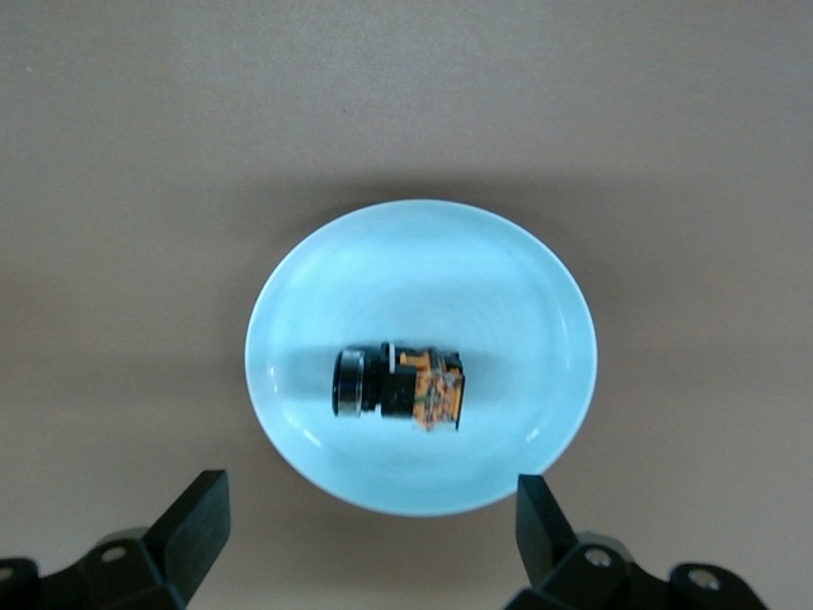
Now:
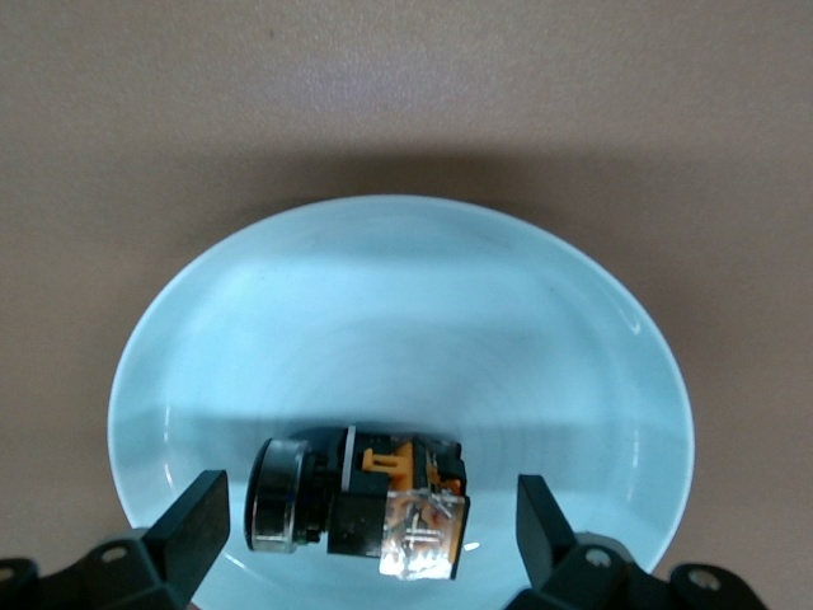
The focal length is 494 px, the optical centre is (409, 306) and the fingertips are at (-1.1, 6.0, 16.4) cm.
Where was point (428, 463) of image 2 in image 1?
[439, 361]
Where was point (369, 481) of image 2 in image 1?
[405, 368]
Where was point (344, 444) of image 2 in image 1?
[389, 348]
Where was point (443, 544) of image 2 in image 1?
[450, 406]
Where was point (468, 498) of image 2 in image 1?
[463, 376]
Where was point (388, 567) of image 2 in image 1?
[417, 425]
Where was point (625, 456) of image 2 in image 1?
[559, 361]
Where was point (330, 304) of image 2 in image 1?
[377, 266]
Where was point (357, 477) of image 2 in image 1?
[398, 367]
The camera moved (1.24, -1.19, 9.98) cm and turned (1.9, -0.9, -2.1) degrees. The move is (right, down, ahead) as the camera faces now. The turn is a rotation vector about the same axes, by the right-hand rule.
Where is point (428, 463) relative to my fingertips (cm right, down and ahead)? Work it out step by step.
Same point in image 1: (439, 361)
Lens distortion: small
Without the rotation = (439, 361) rotated by (-1.9, 0.9, 2.1) degrees = (445, 379)
Parallax in y = 379 − 463 = -84 px
Pixels from centre = 379 − 306 = 73 px
Depth = (focal length × move down − pixels from centre × move ahead) / parallax = (494 × (-1.19) − 73 × 9.98) / (-84) = (-587.86 − 728.54) / (-84) = -1316.4 / (-84) = 15.7 cm
Right of the camera = (x − centre x) × depth / focal length = (428 − 409) × 15.7 / 494 = 0.6 cm
Down from the camera = (y − centre y) × depth / focal length = (463 − 306) × 15.7 / 494 = 5.0 cm
From the fingertips = (right, down, depth) − fingertips = (0.6, 5.0, 15.7) − (-1.1, 6.0, 16.4) = (1.7, -1.0, -0.7) cm
Between the fingers? maybe
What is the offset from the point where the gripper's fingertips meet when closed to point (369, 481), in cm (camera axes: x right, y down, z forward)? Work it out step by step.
Same point in image 1: (405, 368)
Lens distortion: small
Without the rotation = (405, 368) rotated by (-1.9, 0.9, 2.1) degrees = (410, 385)
Parallax in y = 385 − 481 = -96 px
Pixels from centre = 385 − 306 = 79 px
Depth = (focal length × move down − pixels from centre × move ahead) / parallax = (494 × (-1.19) − 79 × 9.98) / (-96) = (-587.86 − 788.42) / (-96) = -1376.28 / (-96) = 14.3 cm
Right of the camera = (x − centre x) × depth / focal length = (369 − 409) × 14.3 / 494 = -1.2 cm
Down from the camera = (y − centre y) × depth / focal length = (481 − 306) × 14.3 / 494 = 5.1 cm
From the fingertips = (right, down, depth) − fingertips = (-1.2, 5.1, 14.3) − (-1.1, 6.0, 16.4) = (-0.1, -0.9, -2.1) cm
Between the fingers? maybe
